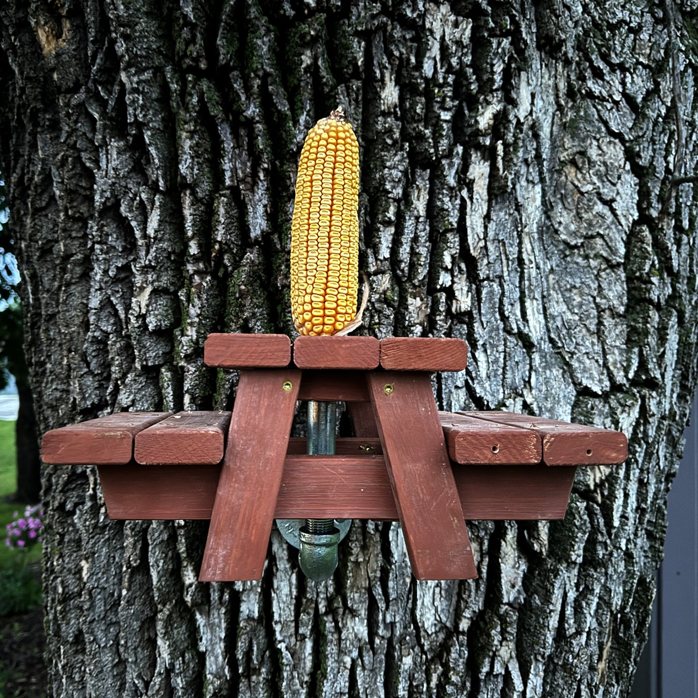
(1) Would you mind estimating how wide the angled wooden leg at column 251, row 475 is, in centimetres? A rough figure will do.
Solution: 4 centimetres
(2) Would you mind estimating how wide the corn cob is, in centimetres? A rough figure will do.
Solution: 5 centimetres
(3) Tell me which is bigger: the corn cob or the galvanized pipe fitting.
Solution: The corn cob
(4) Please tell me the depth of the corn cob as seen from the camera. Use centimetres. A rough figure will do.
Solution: 59 centimetres
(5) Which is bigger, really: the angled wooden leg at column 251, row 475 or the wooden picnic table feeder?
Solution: The wooden picnic table feeder
